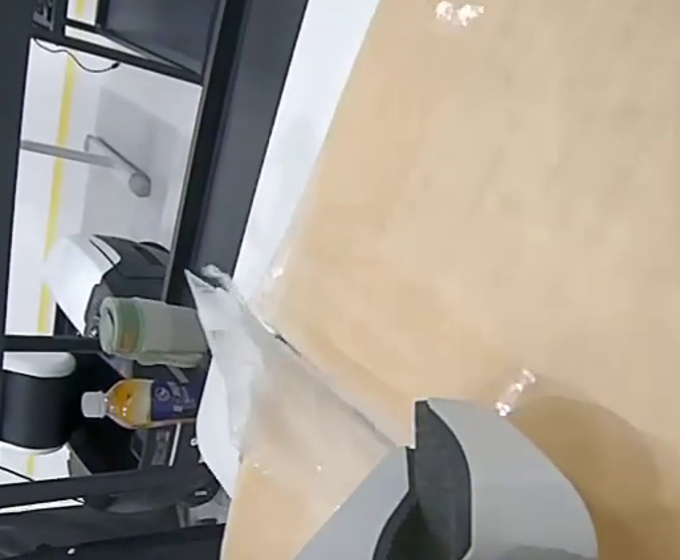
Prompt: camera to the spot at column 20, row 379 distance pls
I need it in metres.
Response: 1.09

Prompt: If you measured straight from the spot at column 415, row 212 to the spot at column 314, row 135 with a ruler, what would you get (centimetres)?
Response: 35

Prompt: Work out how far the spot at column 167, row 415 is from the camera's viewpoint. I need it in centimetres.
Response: 71

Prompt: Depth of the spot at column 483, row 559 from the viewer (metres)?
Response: 0.08

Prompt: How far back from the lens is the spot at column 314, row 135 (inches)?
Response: 19

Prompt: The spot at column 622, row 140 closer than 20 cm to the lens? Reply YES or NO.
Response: YES

